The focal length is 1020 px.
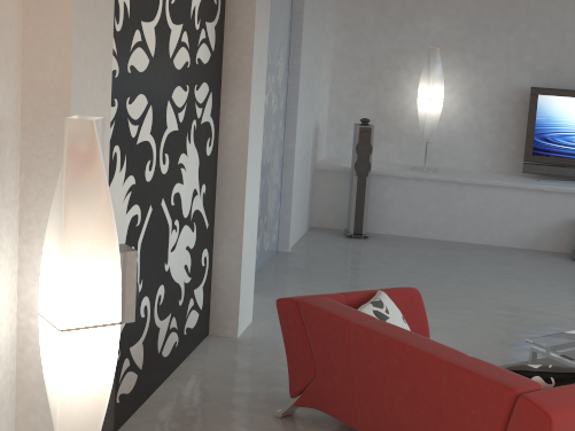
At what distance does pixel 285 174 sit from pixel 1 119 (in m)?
5.57

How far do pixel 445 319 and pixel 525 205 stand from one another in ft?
9.18

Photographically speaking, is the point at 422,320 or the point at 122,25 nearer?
the point at 122,25

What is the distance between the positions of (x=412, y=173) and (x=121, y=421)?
540 cm

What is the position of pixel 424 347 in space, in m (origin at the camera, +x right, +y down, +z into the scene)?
(0.61, 0.59, 4.57)

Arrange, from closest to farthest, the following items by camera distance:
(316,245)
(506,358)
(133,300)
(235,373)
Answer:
(133,300)
(235,373)
(506,358)
(316,245)

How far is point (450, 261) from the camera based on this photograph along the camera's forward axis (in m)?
9.29

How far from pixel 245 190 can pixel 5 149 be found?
9.80ft

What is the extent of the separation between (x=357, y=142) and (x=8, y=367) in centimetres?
624

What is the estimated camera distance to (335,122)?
10.8 metres

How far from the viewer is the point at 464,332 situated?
285 inches

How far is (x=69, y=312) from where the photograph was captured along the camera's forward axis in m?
3.54

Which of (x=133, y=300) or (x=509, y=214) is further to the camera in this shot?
(x=509, y=214)

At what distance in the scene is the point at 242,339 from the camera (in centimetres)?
681

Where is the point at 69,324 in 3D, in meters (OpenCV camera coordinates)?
(-0.75, 0.38, 3.55)

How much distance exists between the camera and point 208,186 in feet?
21.3

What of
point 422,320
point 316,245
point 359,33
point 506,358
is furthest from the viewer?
point 359,33

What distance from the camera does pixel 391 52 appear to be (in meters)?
10.5

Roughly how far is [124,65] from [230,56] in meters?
1.74

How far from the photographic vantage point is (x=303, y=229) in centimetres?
1002

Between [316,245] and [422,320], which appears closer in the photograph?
[422,320]

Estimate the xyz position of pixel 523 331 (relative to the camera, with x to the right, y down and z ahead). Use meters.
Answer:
(1.71, 0.84, 7.35)

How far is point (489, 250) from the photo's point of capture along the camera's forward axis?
32.3 ft
